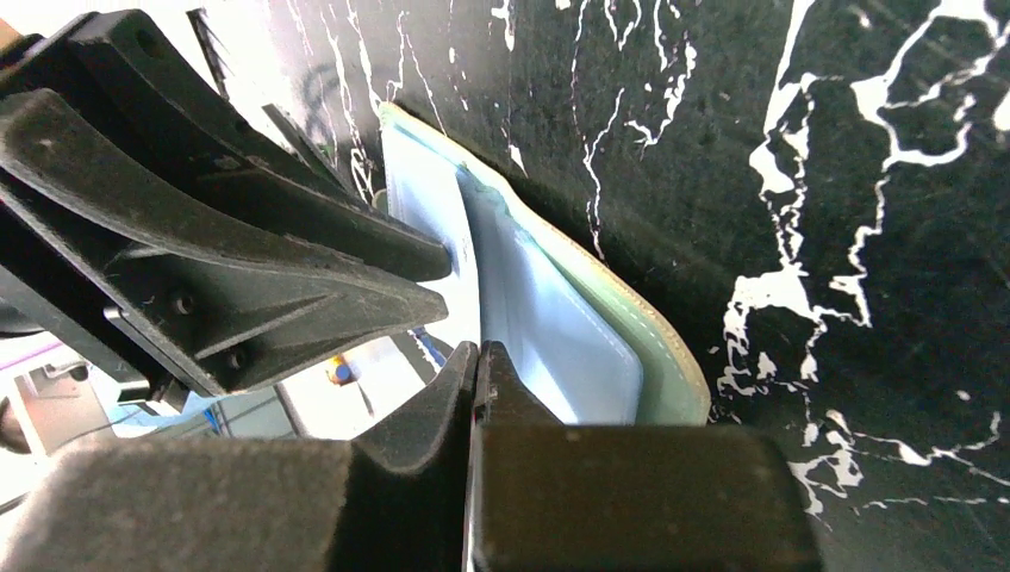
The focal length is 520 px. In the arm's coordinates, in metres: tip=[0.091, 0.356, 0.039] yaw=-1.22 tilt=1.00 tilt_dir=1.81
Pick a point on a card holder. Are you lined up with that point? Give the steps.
Card holder: pixel (561, 333)
Spot straight below the gripper: (526, 328)
Error right in the picture ≈ 0.017 m
Error up in the picture ≈ 0.013 m
Picture right, in the arm's axes = (cos(yaw), sin(yaw)) = (cos(-1.22), sin(-1.22)) = (0.344, -0.939)
Picture up, in the arm's axes = (-sin(yaw), cos(yaw)) = (0.939, 0.344)
Move = error right * picture right + error up * picture up = 0.017 * (0.344, -0.939) + 0.013 * (0.939, 0.344) = (0.018, -0.011) m
New position = tip + move = (0.091, 0.356) + (0.018, -0.011) = (0.109, 0.345) m
Length of the move = sqrt(0.018^2 + (-0.011)^2) = 0.021 m
Lined up (within 0.02 m)? 0.021 >= 0.02, so no
